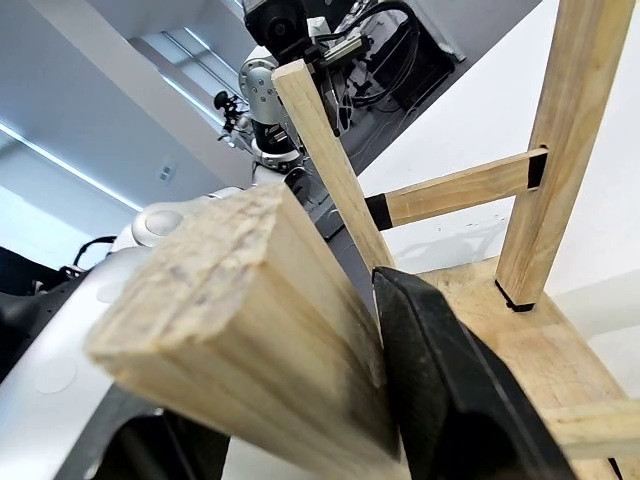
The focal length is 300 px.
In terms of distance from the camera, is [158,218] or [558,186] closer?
[558,186]

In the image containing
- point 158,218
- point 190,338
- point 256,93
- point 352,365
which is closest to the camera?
point 190,338

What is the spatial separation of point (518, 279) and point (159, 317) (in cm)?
26.5

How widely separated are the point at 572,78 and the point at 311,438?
0.193 meters

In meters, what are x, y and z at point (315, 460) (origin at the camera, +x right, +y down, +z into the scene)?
(0.000, 0.043, 0.066)

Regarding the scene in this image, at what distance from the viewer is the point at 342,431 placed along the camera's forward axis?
6.4 cm

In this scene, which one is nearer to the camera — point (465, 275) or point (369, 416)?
point (369, 416)

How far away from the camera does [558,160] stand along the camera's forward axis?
0.171 m

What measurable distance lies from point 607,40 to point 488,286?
0.704ft

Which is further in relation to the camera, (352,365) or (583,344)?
(583,344)

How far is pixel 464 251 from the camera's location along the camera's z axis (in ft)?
1.173

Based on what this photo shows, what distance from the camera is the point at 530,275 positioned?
230 millimetres

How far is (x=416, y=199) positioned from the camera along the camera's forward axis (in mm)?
197

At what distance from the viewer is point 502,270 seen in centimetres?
25.8

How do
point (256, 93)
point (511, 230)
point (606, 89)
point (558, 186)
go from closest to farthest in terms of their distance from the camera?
1. point (606, 89)
2. point (558, 186)
3. point (511, 230)
4. point (256, 93)

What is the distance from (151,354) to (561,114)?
0.212 meters

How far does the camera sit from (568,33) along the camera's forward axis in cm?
13.6

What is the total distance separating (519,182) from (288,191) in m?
0.180

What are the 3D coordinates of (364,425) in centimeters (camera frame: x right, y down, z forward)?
(1.0, 3.7, 6.7)

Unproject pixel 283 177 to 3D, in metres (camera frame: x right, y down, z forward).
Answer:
(-0.052, -0.126, 0.466)

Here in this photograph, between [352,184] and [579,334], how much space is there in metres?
0.214

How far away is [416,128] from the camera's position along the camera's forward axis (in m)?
0.630

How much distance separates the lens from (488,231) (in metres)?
0.344
